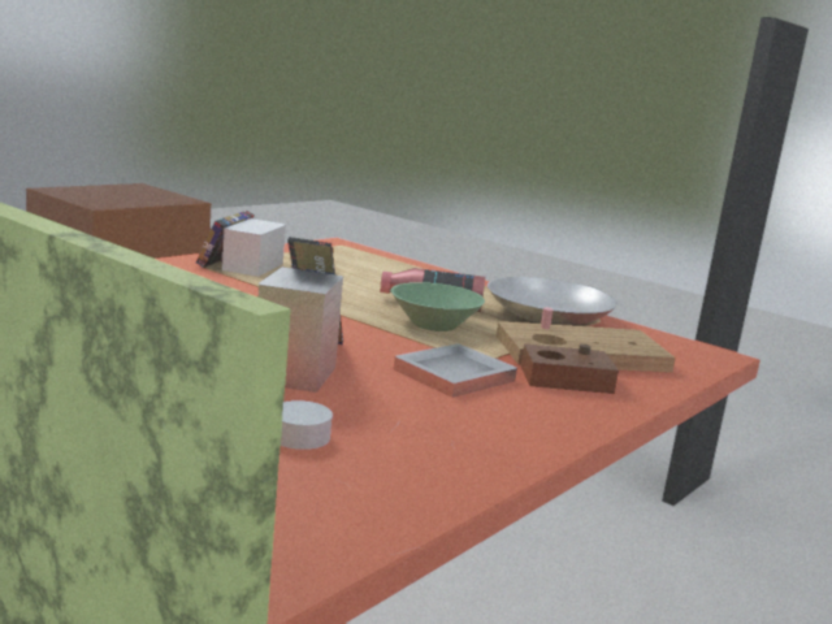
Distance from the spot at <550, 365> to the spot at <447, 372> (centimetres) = 11
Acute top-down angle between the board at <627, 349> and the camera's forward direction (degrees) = 79
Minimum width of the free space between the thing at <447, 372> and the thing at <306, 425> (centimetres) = 16
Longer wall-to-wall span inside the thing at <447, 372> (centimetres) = 8
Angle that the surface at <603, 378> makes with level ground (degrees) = 90
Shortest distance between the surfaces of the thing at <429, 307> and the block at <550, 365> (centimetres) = 10
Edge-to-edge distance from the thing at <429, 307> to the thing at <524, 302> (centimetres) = 4
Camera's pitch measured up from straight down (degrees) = 74
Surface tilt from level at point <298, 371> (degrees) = 90
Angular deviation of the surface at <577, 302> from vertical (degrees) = 56
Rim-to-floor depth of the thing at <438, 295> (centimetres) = 3
